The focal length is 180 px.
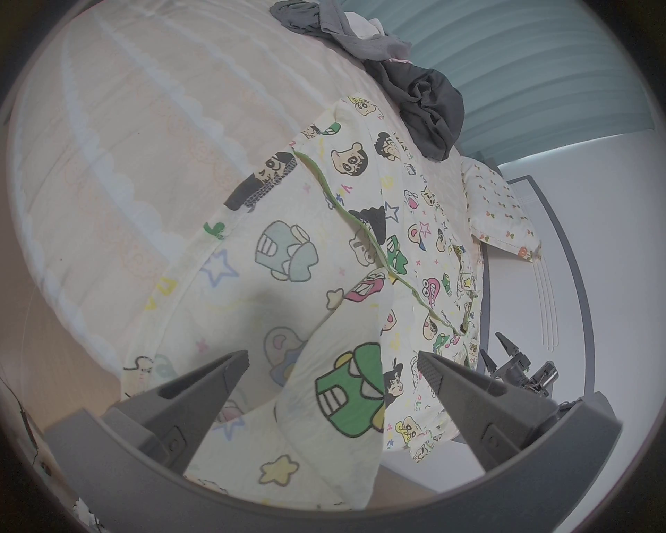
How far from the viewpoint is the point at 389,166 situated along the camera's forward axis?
21.2 cm

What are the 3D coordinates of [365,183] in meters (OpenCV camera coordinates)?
(0.034, -0.085, 0.174)

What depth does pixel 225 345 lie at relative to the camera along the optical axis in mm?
90

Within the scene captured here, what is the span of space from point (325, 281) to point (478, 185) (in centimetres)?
98.0

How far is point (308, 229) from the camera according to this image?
0.459ft

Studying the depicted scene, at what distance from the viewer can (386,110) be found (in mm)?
308

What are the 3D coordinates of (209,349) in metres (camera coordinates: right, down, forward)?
(-0.070, 0.047, 0.085)

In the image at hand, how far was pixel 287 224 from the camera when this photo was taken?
0.129 metres

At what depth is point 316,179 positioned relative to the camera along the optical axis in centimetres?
14.8

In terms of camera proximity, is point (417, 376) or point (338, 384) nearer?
point (338, 384)

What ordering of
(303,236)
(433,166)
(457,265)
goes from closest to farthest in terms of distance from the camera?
(303,236)
(457,265)
(433,166)

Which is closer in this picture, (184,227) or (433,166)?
(184,227)

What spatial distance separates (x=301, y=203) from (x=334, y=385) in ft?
0.417

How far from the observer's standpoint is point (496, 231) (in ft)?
1.868

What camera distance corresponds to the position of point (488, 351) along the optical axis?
504 mm

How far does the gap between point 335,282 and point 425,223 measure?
0.211 meters

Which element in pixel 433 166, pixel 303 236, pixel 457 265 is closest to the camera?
pixel 303 236

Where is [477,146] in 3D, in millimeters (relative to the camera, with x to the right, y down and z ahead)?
(1194, -984, 1039)

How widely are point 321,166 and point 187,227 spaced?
11.6cm

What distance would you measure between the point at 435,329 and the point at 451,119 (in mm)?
460

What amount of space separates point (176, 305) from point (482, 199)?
975mm

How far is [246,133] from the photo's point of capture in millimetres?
115
